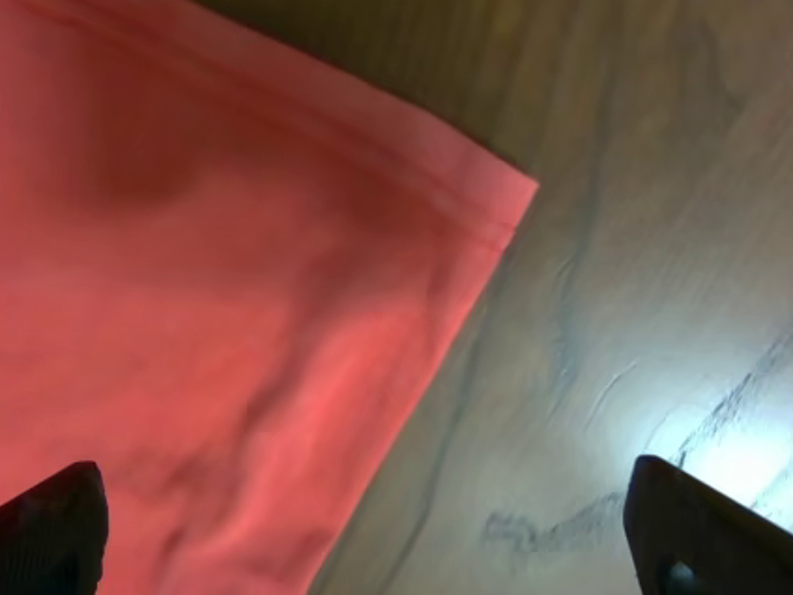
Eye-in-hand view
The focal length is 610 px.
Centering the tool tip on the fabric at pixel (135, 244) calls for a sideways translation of 64 millimetres to the left.
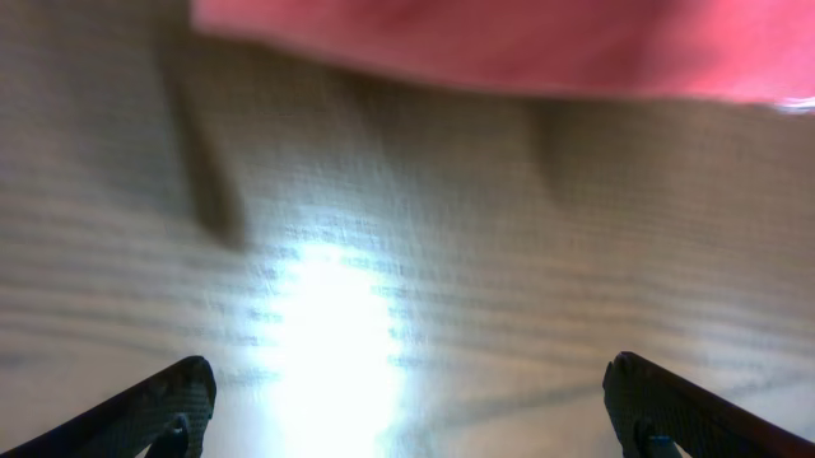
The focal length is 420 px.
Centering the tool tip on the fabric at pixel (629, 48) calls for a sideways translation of 64 millimetres to the right.
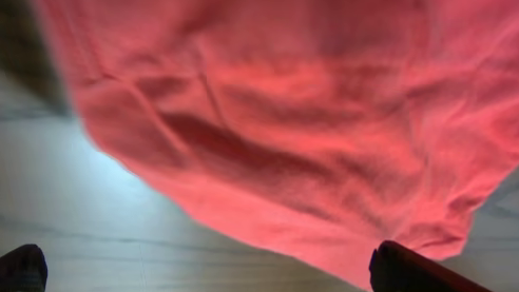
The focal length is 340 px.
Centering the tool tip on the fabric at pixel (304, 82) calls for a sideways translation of 38 millimetres to the right.
